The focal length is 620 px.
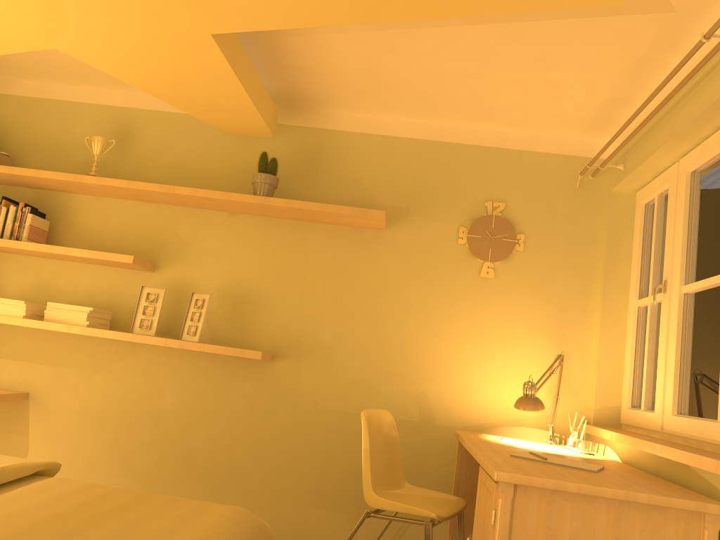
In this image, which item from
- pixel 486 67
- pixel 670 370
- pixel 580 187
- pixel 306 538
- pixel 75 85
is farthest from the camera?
pixel 75 85

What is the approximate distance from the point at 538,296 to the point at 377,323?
2.91 ft

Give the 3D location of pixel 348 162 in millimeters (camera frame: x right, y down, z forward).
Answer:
(-67, -622, 3591)

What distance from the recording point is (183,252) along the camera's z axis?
3562mm

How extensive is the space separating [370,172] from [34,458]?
244cm

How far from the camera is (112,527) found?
176 cm

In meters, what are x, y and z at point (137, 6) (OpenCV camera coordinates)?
(-0.82, -0.97, 2.30)

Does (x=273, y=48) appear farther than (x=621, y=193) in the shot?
No

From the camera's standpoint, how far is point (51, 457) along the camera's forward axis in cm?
342

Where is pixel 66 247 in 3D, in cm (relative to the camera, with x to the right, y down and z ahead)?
(-170, -13, 361)

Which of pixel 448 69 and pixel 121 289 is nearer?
pixel 448 69

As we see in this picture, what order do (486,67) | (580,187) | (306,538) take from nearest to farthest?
(486,67)
(306,538)
(580,187)

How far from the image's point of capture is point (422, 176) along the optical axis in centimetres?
355

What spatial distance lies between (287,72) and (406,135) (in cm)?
78

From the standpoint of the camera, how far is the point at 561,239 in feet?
11.3

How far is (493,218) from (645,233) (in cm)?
78

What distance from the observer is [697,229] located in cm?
264

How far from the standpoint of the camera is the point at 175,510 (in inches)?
80.4

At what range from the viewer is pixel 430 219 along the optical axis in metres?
3.51

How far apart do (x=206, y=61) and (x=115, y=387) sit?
1872 millimetres

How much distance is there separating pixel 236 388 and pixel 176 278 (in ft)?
2.35

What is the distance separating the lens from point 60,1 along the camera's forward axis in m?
2.34
